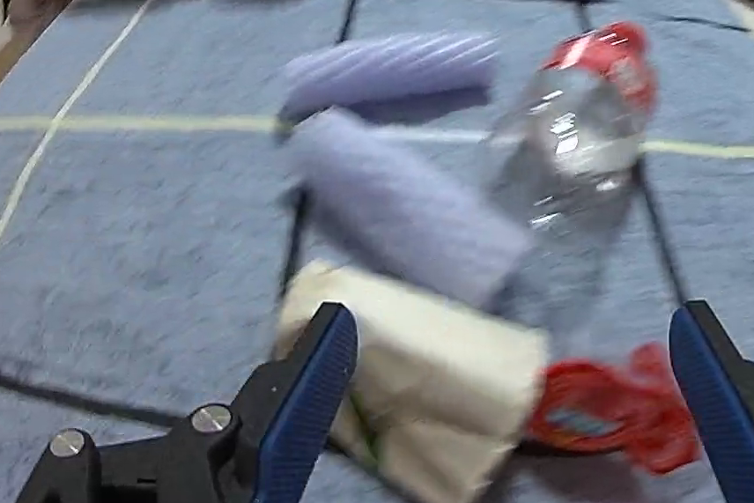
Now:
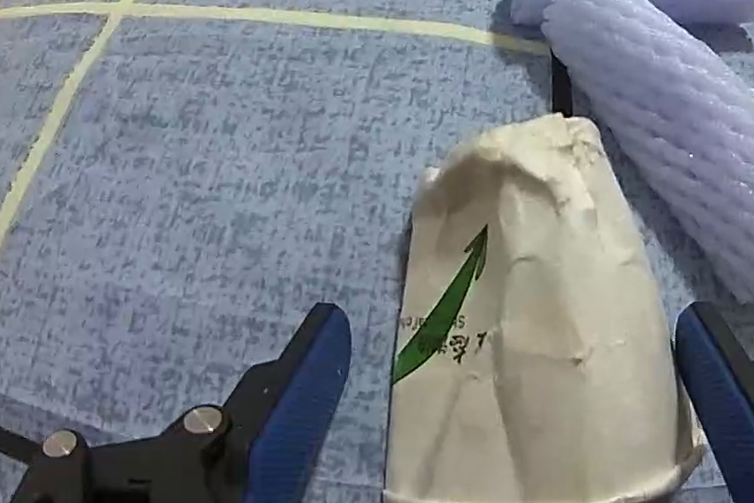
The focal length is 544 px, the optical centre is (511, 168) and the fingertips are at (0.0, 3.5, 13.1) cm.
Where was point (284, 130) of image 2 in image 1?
[144, 194]
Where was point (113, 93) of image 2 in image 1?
[49, 178]
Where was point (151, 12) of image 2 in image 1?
[73, 125]
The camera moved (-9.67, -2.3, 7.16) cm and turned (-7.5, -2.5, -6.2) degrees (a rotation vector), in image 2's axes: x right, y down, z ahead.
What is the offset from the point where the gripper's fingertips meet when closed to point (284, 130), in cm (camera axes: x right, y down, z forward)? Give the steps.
Match in image 1: (144, 194)
Lens distortion: too large to triangulate
Depth ≈ 14.5 cm
Right of the camera ≈ -6.4 cm
Down from the camera ≈ -1.1 cm
Offset = (right, down, depth) - fingertips = (-6.4, -1.1, 14.5) - (0.0, 3.5, 13.1) = (-6.4, -4.6, 1.4) cm
Is that point where the fingertips would close? no
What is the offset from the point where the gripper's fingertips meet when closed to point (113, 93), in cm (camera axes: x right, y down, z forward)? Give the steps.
Match in image 1: (49, 178)
Lens distortion: large, but it has little effect on this depth
With the camera's turn undone = (49, 178) rotated by (7.5, 2.5, 6.2) degrees = (89, 60)
Parallax in y = 60 - 93 = -33 px
Pixels from centre = 60 - 168 = -108 px
Depth = (focal length · move down - pixels from centre · move ahead) / parallax = (544 · (-2.3) - (-108) · 7.16) / (-33) = (-1251.2 - (-773.28)) / (-33) = -477.92 / (-33) = 14.5 cm
Right of the camera ≈ -13.4 cm
Down from the camera ≈ -2.5 cm
Offset = (right, down, depth) - fingertips = (-13.4, -2.5, 14.5) - (0.0, 3.5, 13.1) = (-13.4, -6.0, 1.4) cm
Is that point where the fingertips would close? no
